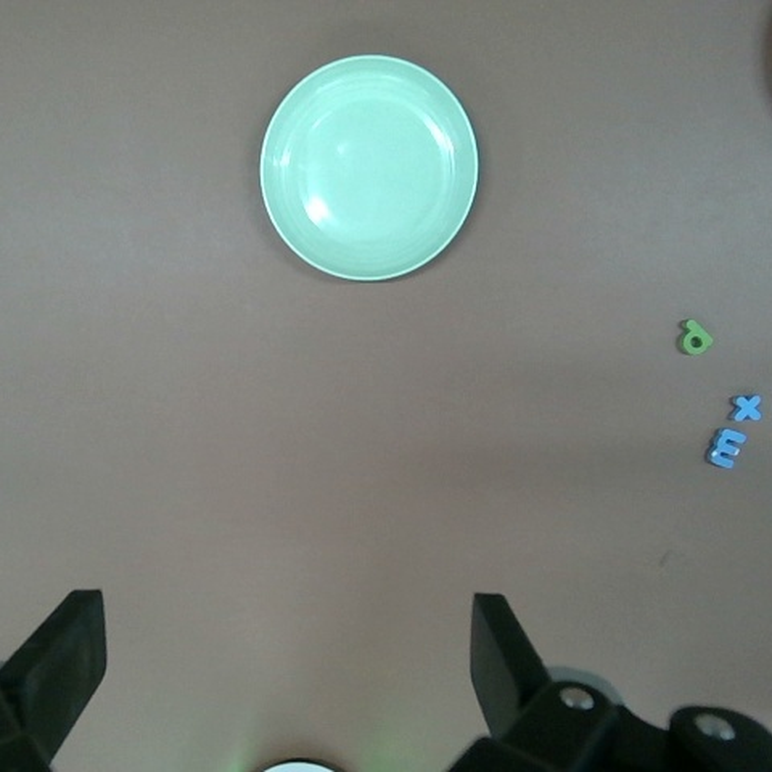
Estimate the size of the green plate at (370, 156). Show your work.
Actual size ≈ 19.9 cm
Edges: (369, 55), (369, 279)
Size in the image = 279 − 55 = 224 px
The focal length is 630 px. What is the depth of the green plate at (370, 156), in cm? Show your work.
Depth = focal length × actual size ÷ size in the image = 630 × 19.9 ÷ 224 = 56.0 cm
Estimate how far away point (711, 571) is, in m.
0.643
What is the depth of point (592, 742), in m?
0.094
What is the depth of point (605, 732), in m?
0.097
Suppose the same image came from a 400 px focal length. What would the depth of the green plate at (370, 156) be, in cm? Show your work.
Depth = focal length × actual size ÷ size in the image = 400 × 19.9 ÷ 224 = 35.5 cm
